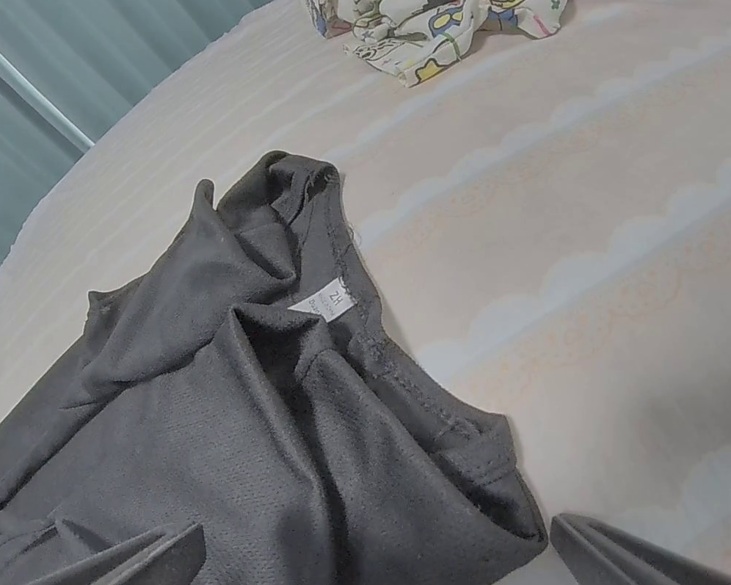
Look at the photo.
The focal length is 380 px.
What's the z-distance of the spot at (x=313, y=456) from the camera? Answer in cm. 11.3 cm
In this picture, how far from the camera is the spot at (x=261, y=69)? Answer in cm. 45.5 cm
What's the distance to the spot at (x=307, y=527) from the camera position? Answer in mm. 97 mm
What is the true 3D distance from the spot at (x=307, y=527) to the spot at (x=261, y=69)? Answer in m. 0.521 m
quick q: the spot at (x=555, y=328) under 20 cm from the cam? yes
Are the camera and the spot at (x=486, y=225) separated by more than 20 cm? no
